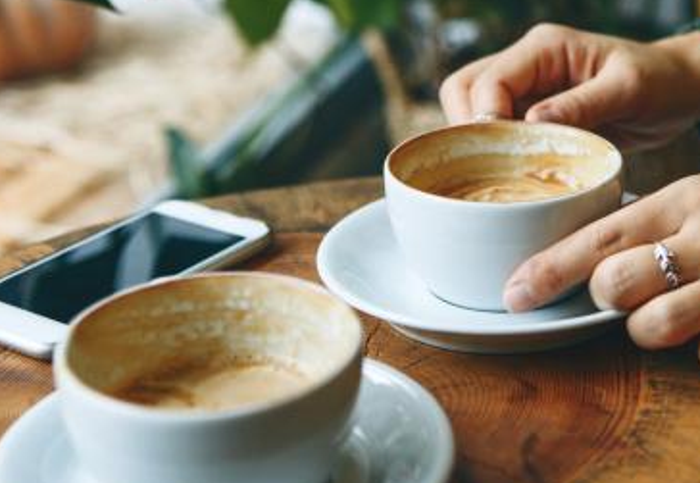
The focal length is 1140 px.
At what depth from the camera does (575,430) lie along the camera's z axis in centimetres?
61

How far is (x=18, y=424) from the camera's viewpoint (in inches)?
23.9

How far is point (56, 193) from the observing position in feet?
6.39

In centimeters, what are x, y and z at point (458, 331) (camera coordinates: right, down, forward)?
(6, 5, 64)

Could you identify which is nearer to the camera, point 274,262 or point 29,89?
point 274,262

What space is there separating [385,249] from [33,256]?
278mm

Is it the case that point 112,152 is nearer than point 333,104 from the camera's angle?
Yes

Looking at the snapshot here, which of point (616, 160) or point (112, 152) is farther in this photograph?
point (112, 152)

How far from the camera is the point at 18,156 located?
2.06 metres

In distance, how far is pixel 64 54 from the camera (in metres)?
2.32

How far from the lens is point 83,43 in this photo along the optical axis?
234cm

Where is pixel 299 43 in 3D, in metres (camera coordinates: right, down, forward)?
(-0.12, -0.46, 2.63)

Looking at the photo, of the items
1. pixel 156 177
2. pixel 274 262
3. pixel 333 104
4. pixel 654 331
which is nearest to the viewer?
pixel 654 331

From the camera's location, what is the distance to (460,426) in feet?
2.05

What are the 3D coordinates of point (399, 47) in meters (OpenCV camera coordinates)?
(0.11, -0.45, 2.65)

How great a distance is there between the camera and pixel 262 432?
1.59ft

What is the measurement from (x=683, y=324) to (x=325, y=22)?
2164mm

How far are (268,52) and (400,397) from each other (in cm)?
207

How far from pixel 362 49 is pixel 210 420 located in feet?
7.59

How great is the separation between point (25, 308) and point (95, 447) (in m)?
0.29

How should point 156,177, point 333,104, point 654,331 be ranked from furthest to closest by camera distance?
point 333,104 > point 156,177 > point 654,331

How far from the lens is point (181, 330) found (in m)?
0.58

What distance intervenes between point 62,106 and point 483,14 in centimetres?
82
